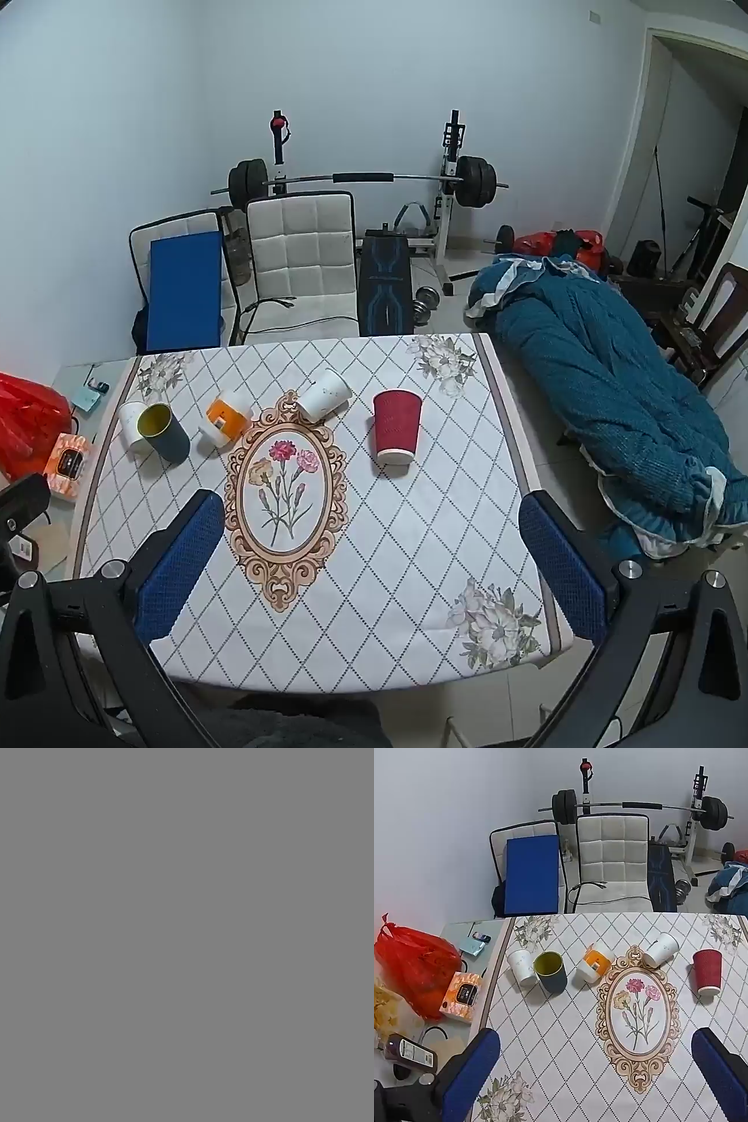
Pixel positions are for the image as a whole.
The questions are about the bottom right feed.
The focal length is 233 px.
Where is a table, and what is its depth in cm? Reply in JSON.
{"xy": [556, 1063], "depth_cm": 50.2}
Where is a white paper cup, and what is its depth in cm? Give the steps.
Pixel: (522, 967)
Opposite edges: (516, 950), (529, 987)
Size in the image = √((529 − 516)² + (987 − 950)²) = 39 px
True size ≈ 10.7 cm
Depth = focal length × true size ÷ size in the image = 233 × 10.7 ÷ 39 = 63.9 cm
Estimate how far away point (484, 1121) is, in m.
0.412
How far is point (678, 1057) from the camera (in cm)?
49.1
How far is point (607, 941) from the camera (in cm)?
69.7
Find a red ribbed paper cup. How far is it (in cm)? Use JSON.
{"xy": [706, 971], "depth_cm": 54.8}
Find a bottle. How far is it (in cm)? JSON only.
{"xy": [404, 1050], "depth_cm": 37.2}
